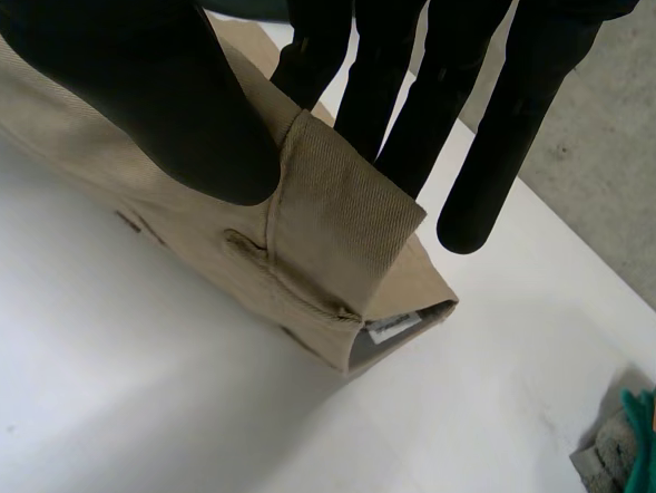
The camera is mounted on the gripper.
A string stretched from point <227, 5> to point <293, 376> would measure 52.1 centimeters.
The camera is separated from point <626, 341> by 55.0 centimeters.
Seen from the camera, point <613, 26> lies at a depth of 57.7 centimeters.
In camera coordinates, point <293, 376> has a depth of 30.8 centimeters.
